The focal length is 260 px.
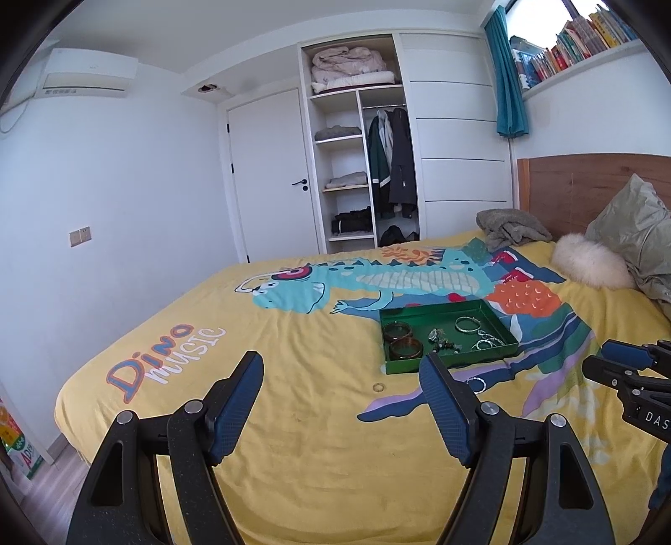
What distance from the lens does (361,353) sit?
56.8cm

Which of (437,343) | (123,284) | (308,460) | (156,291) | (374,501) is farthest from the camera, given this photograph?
(156,291)

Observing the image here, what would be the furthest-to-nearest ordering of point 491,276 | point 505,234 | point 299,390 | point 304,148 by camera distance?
1. point 304,148
2. point 505,234
3. point 491,276
4. point 299,390

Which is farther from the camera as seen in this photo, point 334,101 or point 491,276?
point 334,101

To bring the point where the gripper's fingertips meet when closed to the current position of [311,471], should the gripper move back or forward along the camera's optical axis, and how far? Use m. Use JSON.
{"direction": "forward", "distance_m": 0.179}

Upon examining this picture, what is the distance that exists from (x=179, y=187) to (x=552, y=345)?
256.7 centimetres

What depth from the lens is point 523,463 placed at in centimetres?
23.6

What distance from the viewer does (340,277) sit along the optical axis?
3.394 ft

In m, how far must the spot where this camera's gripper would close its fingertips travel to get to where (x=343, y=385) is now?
0.388

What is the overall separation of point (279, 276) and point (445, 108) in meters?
1.553

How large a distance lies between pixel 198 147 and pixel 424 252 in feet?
7.502

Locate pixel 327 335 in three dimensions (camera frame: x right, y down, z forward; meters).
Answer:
(-0.037, 0.127, 0.654)

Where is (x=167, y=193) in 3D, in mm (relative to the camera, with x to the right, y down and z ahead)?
(-1459, -772, 1699)

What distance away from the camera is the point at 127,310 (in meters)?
1.350

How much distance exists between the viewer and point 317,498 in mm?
264

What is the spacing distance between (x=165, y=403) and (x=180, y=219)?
6.443 ft

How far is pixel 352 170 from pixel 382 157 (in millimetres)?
525

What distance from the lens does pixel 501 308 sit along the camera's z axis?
0.619 m

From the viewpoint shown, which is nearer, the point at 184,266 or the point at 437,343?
the point at 437,343

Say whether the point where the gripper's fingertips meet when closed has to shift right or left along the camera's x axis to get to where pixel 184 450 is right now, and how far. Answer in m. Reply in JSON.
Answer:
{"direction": "left", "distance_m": 0.047}

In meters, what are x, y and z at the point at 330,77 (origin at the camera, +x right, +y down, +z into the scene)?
(-0.086, -1.625, 1.535)

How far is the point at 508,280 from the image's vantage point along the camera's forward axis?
741 millimetres

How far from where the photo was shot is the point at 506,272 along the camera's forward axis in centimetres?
78.9

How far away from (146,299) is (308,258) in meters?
1.300

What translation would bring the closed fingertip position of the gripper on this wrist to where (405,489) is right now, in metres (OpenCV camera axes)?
(0.087, 0.242, 0.133)

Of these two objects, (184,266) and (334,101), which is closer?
(334,101)

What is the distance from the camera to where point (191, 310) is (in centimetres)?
91.4
